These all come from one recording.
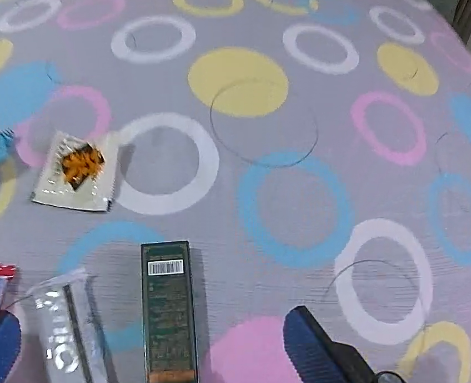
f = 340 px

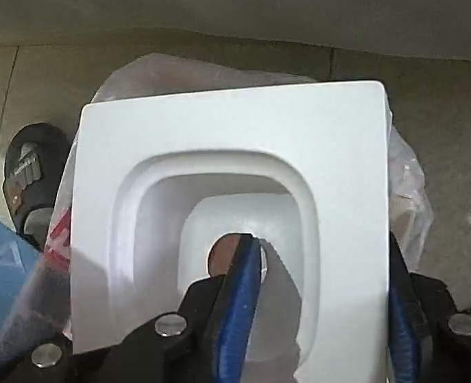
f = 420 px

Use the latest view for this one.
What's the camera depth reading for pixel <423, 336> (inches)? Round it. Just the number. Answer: 3
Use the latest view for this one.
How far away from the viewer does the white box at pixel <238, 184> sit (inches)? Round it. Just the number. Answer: 5
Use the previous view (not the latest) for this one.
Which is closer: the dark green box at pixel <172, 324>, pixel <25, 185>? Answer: dark green box at pixel <172, 324>
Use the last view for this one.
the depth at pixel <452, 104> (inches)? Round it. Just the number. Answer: 17
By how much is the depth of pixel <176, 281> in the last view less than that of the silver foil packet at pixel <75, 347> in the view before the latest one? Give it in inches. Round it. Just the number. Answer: 2
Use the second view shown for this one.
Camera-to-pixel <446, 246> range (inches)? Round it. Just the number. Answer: 17
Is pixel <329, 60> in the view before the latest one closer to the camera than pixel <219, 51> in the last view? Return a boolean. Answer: true
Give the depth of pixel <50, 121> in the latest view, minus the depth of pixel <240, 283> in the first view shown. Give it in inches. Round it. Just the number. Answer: 12
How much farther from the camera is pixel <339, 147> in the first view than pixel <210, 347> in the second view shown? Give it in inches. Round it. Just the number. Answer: 10
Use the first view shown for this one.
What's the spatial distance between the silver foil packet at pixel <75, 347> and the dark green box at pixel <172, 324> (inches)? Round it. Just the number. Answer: 3
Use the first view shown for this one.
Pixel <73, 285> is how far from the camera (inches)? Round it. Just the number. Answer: 9
